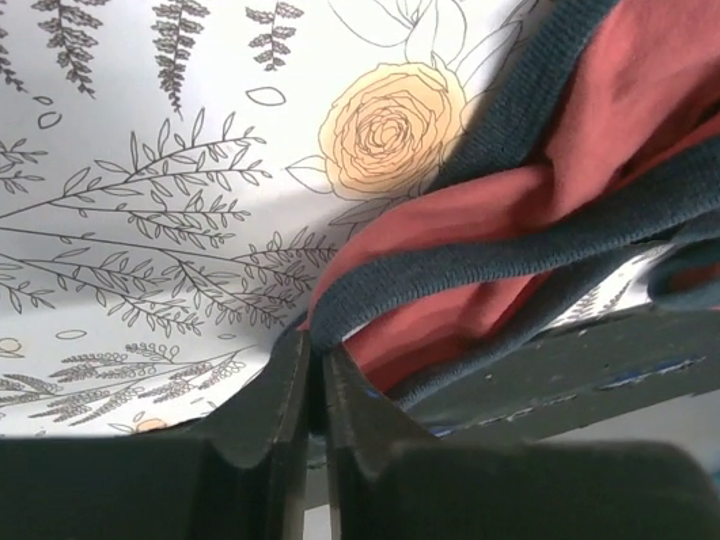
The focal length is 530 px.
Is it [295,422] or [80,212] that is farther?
[80,212]

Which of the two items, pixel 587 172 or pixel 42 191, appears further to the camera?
pixel 587 172

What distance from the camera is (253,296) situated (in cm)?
16.5

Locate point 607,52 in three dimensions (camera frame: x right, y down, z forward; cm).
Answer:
(5.5, -4.8, 12.3)

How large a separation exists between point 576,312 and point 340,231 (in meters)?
0.14

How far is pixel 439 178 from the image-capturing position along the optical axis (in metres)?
0.16

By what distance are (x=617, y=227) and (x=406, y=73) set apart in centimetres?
6.6

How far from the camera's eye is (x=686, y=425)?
0.47 metres

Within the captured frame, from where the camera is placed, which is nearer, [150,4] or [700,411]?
[150,4]

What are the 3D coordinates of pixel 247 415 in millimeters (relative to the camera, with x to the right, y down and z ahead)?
(-18, 24, 85)

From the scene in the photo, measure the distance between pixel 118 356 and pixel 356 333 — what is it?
0.07 meters

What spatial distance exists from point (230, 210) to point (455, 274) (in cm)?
6.2

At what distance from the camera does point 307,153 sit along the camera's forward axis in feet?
0.45

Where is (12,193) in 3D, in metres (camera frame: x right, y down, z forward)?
(-0.078, -0.017, 0.114)

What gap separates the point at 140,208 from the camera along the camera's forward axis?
0.422 feet

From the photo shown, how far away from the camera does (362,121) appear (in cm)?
13.5

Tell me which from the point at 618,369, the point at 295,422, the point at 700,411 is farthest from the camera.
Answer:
the point at 700,411

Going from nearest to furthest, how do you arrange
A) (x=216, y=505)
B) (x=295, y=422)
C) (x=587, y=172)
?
(x=216, y=505), (x=295, y=422), (x=587, y=172)

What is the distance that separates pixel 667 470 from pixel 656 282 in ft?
0.78

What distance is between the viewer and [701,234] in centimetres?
19.2

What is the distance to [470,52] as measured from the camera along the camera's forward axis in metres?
0.13

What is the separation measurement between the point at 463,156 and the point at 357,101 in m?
0.04

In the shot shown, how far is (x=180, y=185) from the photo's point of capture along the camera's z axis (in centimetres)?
12.8
